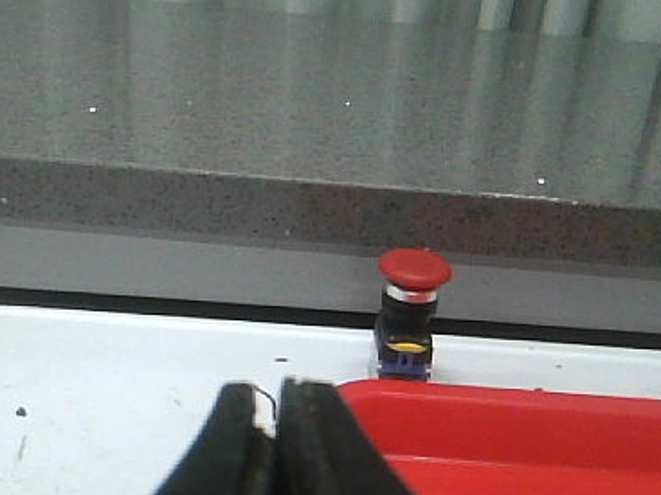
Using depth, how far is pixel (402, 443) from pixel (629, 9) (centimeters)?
87.6
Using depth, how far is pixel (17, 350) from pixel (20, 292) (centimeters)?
6.9
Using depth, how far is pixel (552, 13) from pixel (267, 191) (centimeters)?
74.5
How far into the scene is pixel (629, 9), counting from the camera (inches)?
44.8
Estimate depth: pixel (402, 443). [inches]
17.0
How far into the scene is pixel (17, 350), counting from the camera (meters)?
0.487
